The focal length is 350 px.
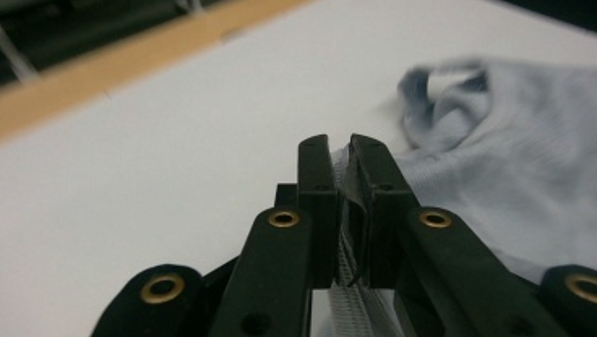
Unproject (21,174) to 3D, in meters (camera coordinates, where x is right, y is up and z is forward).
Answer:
(-0.188, -0.004, 0.247)

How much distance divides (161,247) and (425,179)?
158 mm

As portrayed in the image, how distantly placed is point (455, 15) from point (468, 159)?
0.27 metres

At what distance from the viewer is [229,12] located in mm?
437

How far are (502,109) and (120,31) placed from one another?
1.81 m

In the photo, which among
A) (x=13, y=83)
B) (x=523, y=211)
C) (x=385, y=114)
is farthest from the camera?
(x=13, y=83)

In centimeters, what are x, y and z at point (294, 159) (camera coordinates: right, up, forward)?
(-0.3, 0.6, 25.3)

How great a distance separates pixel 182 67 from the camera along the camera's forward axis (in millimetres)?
327

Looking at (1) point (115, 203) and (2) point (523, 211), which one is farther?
(1) point (115, 203)

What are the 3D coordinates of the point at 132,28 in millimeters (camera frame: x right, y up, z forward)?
(-763, 645, 1667)

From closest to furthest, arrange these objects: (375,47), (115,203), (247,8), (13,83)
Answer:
(115,203) → (375,47) → (247,8) → (13,83)

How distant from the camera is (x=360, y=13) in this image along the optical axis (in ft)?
1.29

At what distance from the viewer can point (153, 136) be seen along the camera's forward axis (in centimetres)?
26.8

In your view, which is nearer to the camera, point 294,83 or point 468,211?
point 468,211

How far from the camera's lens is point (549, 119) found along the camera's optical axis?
0.715ft

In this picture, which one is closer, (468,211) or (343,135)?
(468,211)

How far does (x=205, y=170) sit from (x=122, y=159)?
0.200ft

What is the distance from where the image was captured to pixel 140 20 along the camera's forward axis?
67.59 inches

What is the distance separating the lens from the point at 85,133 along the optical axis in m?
0.27

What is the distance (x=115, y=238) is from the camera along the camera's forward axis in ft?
0.70

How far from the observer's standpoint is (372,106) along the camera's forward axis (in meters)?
0.29

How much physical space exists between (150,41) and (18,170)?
204 millimetres

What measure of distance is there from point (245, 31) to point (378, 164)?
1.042 ft
